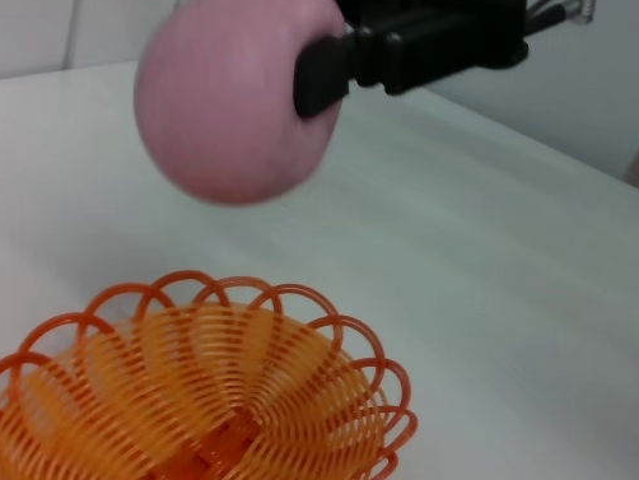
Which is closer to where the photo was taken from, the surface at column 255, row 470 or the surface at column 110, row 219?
The surface at column 255, row 470.
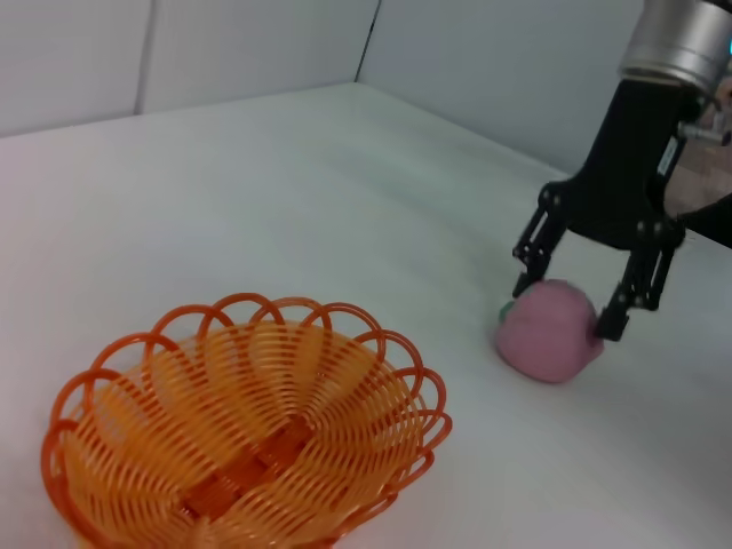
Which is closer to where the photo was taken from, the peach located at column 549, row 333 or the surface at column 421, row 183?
The peach located at column 549, row 333.
